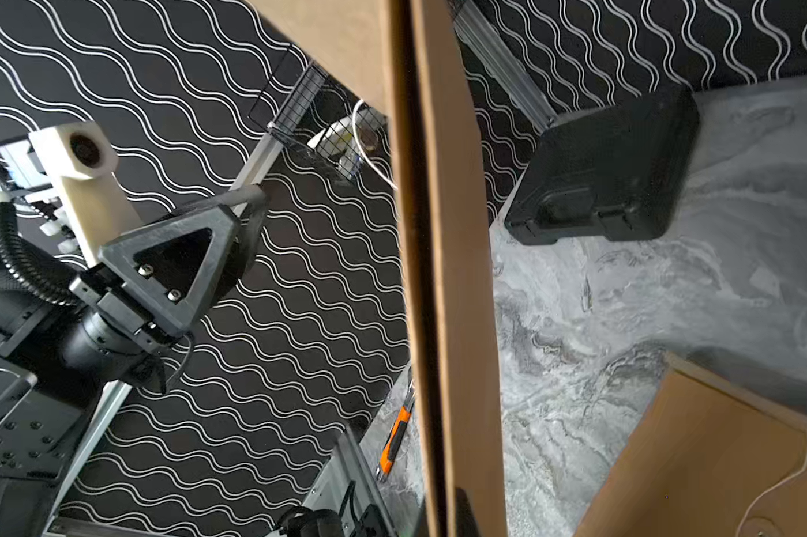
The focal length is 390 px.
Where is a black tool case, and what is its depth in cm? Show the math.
Position in the image: (606, 169)
Endpoints: (527, 167), (687, 160)
Apparent size = sqrt((687 - 527)**2 + (167 - 160)**2) = 160 px
Physical size ~ 22.9 cm
Depth = focal length * physical size / apparent size = 390 * 22.9 / 160 = 55.8 cm
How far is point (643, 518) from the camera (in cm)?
35.0
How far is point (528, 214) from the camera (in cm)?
58.6
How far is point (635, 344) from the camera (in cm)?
43.4
